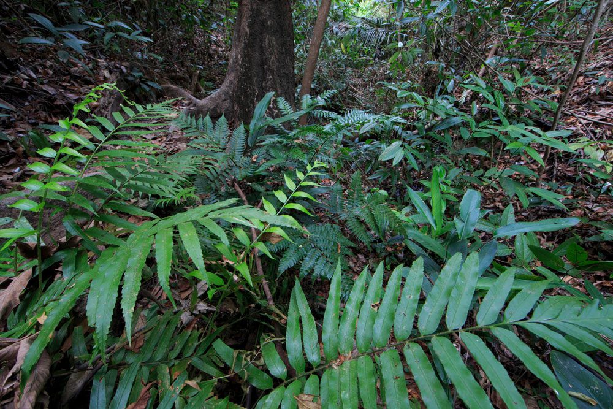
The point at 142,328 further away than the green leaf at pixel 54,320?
Yes
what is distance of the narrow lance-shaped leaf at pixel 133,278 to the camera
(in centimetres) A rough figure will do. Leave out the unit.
35
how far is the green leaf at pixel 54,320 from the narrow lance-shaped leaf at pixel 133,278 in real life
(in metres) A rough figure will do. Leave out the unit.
0.09
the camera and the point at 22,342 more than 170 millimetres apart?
Yes
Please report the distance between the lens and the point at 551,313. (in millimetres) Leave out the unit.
375
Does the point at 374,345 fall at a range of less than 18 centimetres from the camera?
No
